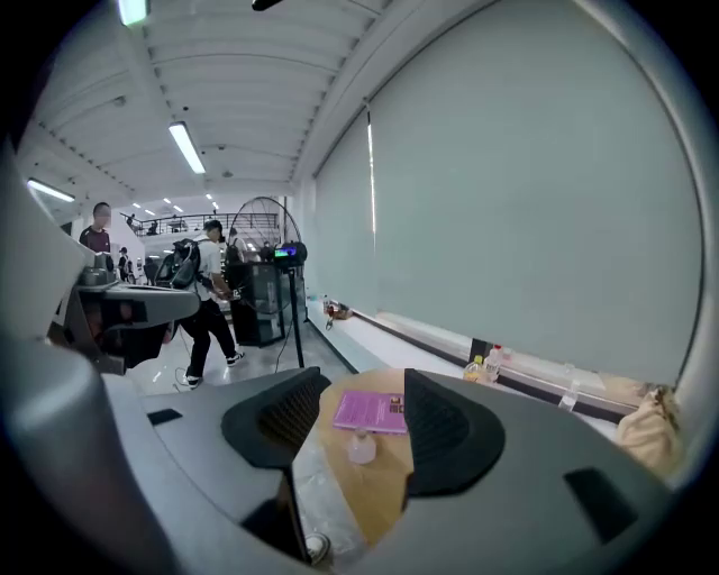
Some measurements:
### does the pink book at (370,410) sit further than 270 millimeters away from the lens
yes

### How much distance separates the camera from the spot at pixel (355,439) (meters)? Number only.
0.383

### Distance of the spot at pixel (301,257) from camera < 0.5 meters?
no

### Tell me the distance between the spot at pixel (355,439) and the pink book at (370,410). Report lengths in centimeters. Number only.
12.0

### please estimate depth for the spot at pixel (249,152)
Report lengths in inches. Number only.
79.6

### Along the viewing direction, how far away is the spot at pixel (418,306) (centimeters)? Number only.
99.6

